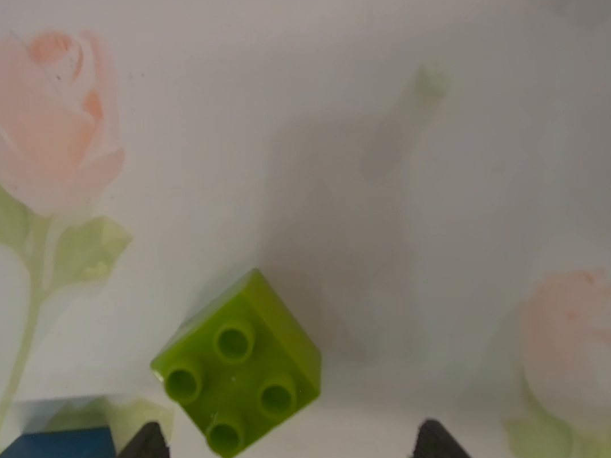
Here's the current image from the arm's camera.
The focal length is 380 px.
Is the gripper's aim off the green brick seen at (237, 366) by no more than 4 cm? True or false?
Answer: true
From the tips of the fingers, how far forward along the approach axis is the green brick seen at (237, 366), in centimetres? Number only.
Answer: 0.7
